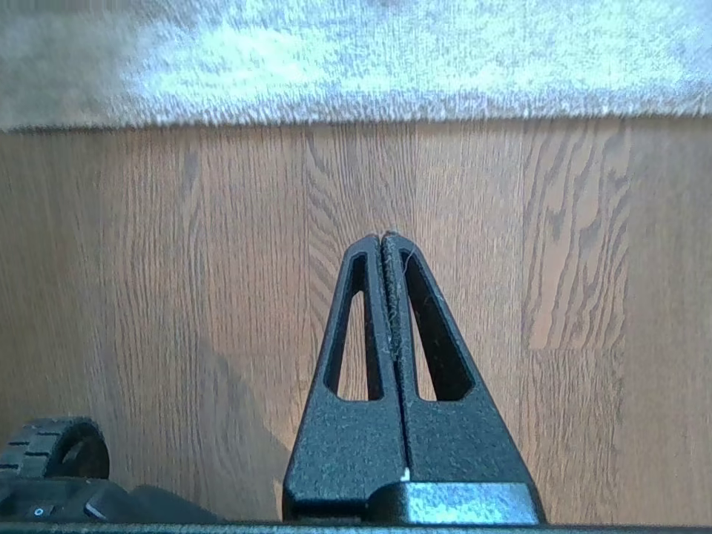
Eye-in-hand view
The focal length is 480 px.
Q1. Depth estimate for the spot at [710, 128], please.
A1. approximately 548 mm

Q2. distance from camera to the spot at [64, 250]?
A2. approximately 550 mm

Q3. Tell me the distance from the camera to the spot at [218, 494].
A3. approximately 573 mm

